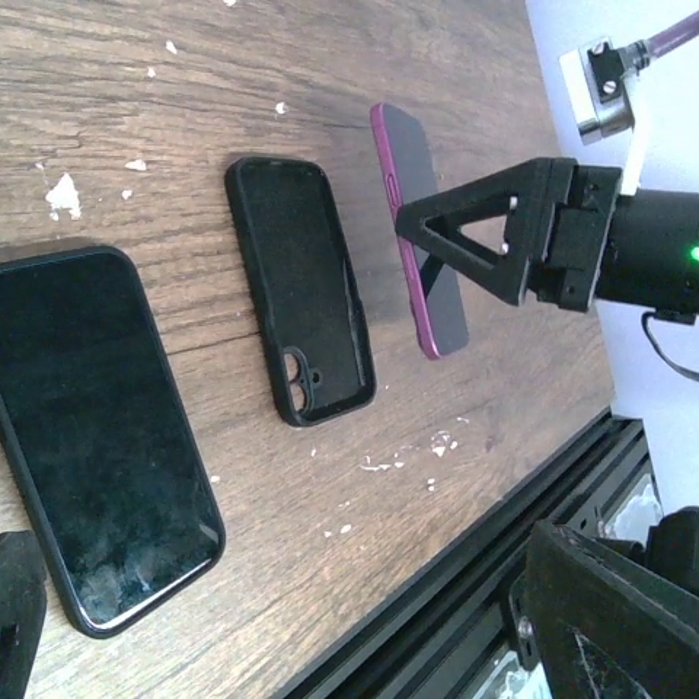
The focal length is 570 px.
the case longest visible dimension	0.152 meters.
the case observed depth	0.328 meters.
